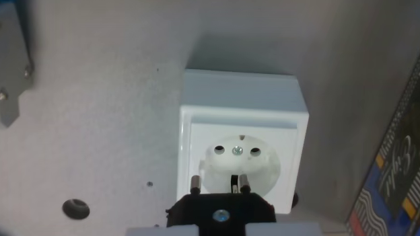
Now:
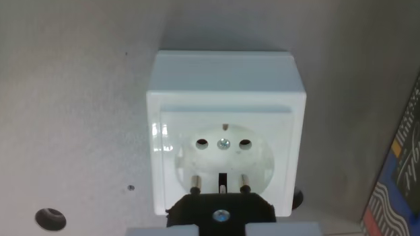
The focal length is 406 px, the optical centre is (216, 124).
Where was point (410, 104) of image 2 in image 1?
[393, 124]
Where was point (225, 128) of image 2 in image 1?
[241, 138]
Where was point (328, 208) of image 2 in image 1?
[320, 210]
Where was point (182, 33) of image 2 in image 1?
[206, 56]
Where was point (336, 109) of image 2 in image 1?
[331, 125]
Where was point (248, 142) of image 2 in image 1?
[258, 150]
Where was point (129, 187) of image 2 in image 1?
[148, 183]
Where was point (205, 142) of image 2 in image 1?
[222, 149]
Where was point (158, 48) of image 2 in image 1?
[185, 67]
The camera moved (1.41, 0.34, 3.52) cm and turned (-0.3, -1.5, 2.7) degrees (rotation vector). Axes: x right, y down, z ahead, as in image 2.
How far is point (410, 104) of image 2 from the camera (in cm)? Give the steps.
Same point in image 1: (393, 124)
Lens distortion: small
Corrected for the turn = (393, 124) rotated by (0.3, 1.5, -2.7) degrees = (406, 113)
Shift in y = 113 − 104 = 9 px, too small to triangulate
Estimated depth ≈ 19.7 cm
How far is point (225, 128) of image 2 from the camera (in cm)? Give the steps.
Same point in image 1: (241, 138)
Lens distortion: small
Corrected for the turn = (241, 138) rotated by (0.3, 1.5, -2.7) degrees = (252, 134)
Shift in x = 252 − 225 = 27 px
Pixels from centre = 252 − 216 = 36 px
Depth = (focal length × move right − pixels from centre × move ahead) ÷ shift = (406 × 1.41 − 36 × 3.52) ÷ 27 = (572.46 − 126.72) ÷ 27 = 445.74 ÷ 27 = 16.5 cm
